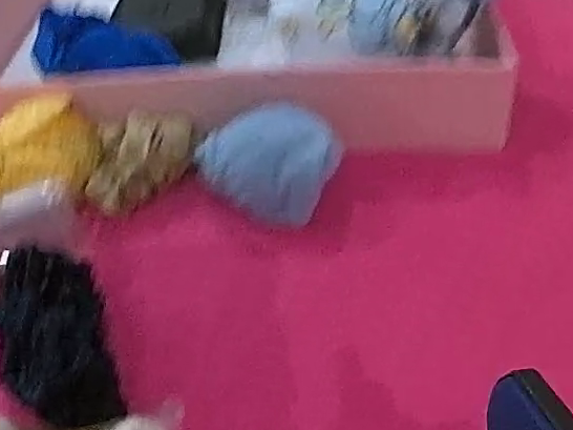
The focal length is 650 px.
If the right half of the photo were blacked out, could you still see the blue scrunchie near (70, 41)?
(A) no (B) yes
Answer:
(B)
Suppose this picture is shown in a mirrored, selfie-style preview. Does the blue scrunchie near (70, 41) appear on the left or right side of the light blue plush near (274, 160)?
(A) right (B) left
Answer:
(A)
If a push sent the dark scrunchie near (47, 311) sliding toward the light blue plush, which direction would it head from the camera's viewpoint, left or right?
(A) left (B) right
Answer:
(B)
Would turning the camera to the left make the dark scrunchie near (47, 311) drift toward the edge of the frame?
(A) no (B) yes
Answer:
(A)
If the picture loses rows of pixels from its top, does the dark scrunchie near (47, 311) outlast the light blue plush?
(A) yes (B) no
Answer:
(A)
